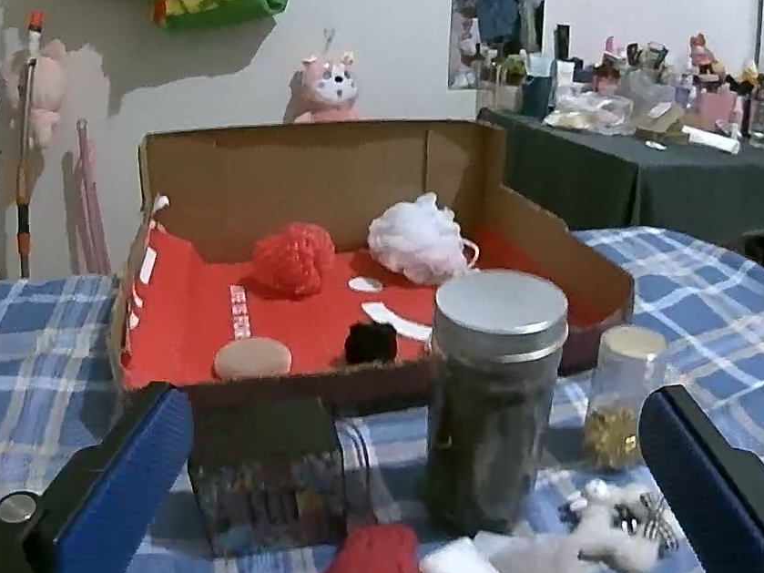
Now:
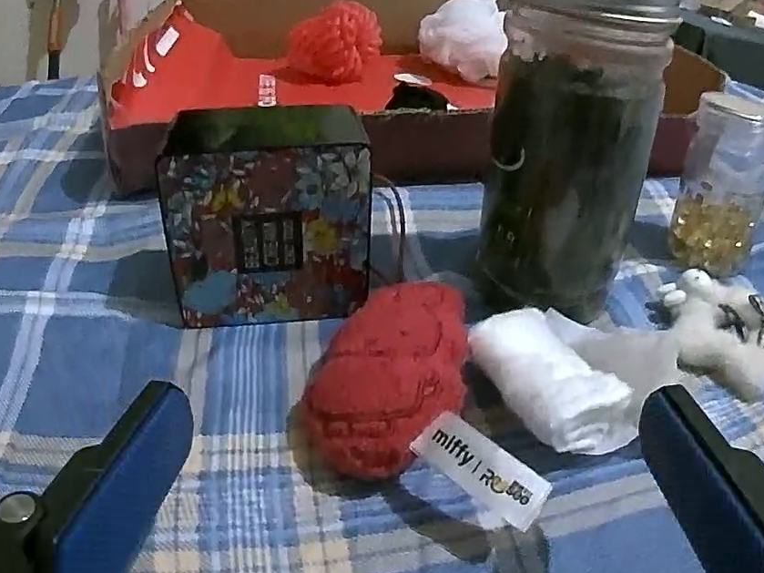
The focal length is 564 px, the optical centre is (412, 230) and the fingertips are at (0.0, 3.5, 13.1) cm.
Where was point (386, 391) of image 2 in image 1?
out of view
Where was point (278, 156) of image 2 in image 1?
[276, 459]
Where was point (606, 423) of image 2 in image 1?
out of view
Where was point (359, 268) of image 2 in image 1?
[339, 514]
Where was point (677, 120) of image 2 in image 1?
[587, 332]
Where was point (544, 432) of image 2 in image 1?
out of view
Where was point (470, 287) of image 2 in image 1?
[421, 511]
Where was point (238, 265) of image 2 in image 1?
[252, 520]
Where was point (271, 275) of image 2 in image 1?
[277, 525]
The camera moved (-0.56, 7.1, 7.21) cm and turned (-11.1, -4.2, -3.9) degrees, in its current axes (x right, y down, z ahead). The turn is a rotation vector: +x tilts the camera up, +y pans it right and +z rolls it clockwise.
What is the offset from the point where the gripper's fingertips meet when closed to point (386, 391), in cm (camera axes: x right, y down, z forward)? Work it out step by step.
Same point in image 1: out of view, so can't triangulate
Estimated depth ≈ 13.7 cm
Right of the camera = (x - centre x) × depth / focal length = (386 - 412) × 13.7 / 564 = -0.6 cm
Down from the camera = (y - centre y) × depth / focal length = (391 - 230) × 13.7 / 564 = 3.9 cm
From the fingertips = (right, down, depth) - fingertips = (-0.6, 3.9, 13.7) - (0.0, 3.5, 13.1) = (-0.6, 0.4, 0.6) cm
Would closing now pinch that exact spot? yes
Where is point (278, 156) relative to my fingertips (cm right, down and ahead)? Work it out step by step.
Same point in image 1: (276, 459)
Lens distortion: too large to triangulate
Estimated depth ≈ 16.6 cm
Right of the camera = (x - centre x) × depth / focal length = (278 - 412) × 16.6 / 564 = -3.9 cm
Down from the camera = (y - centre y) × depth / focal length = (156 - 230) × 16.6 / 564 = -2.2 cm
From the fingertips = (right, down, depth) - fingertips = (-3.9, -2.2, 16.6) - (0.0, 3.5, 13.1) = (-3.9, -5.7, 3.5) cm
Would closing now pinch that exact spot? no
